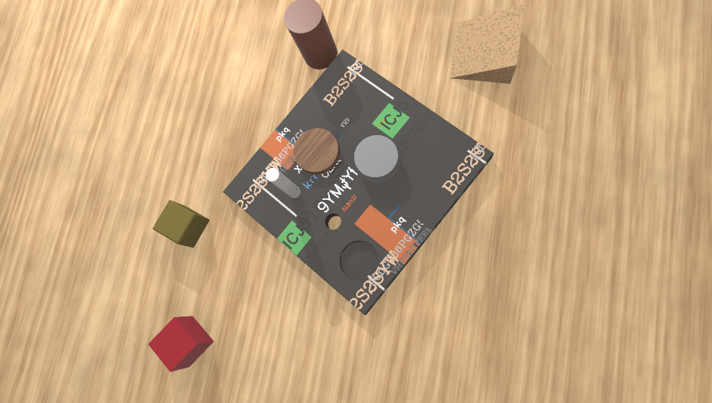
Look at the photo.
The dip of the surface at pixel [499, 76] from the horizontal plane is 90 degrees.
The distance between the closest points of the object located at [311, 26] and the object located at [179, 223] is 18.5 cm.
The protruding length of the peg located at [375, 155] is 1.9 cm.
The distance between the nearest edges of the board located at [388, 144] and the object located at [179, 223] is 3.0 cm.
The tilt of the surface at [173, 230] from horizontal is 0 degrees.
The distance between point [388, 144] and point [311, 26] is 12.4 cm.
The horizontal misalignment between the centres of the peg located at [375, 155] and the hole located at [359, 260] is 9.2 cm.
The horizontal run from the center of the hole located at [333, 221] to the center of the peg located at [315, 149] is 6.8 cm.
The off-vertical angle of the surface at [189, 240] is 0 degrees.
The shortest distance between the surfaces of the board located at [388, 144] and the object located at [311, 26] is 0.6 cm.
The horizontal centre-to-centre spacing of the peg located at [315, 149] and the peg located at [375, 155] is 5.9 cm.
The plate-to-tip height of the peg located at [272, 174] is 6.2 cm.
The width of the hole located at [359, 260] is 3.5 cm.
